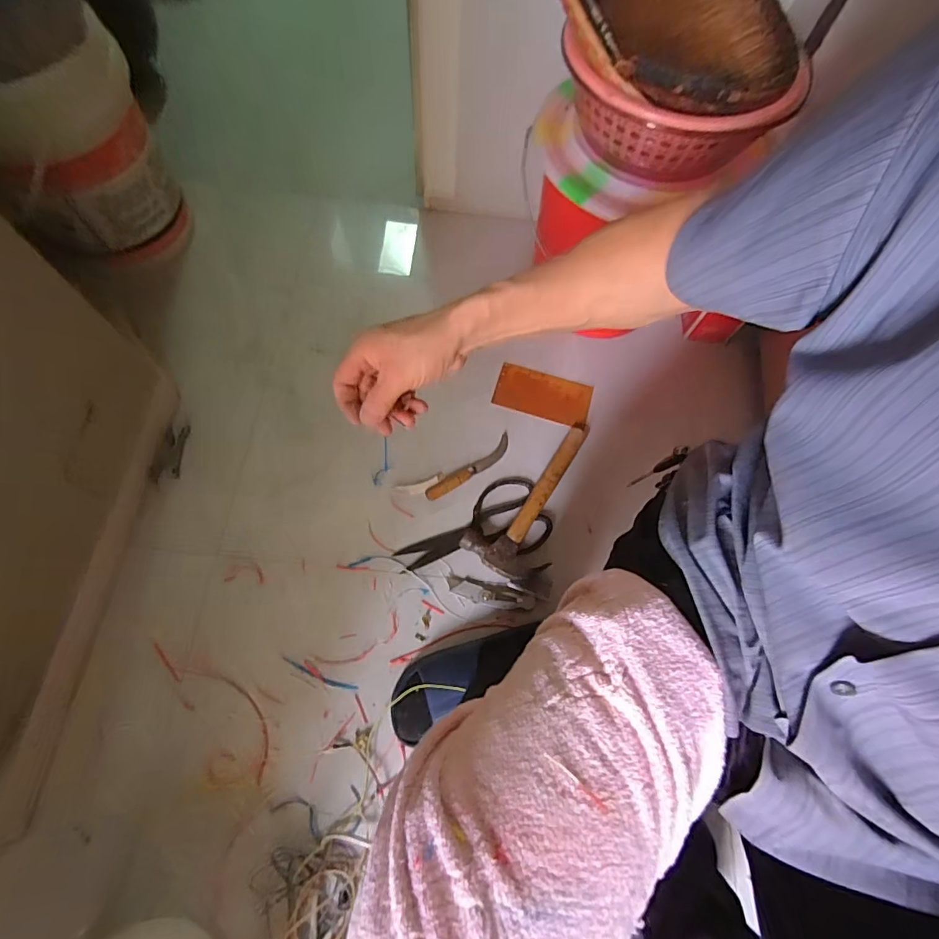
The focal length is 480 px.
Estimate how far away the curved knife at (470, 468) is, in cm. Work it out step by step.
Edges: (427, 499), (508, 440)
Actual size across the view ≈ 17.4 cm
Size in pixels = √((508 − 427)² + (499 − 440)²) = 100 px
Distance from the camera = focal length × actual size ÷ size in pixels = 480 × 17.4 ÷ 100 = 83.5 cm
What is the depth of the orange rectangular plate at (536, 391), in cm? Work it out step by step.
Edges: (496, 381), (589, 408)
Actual size across the view ≈ 18.4 cm
Size in pixels = √((589 − 496)² + (408 − 381)²) = 97 px
Distance from the camera = focal length × actual size ÷ size in pixels = 480 × 18.4 ÷ 97 = 91.1 cm
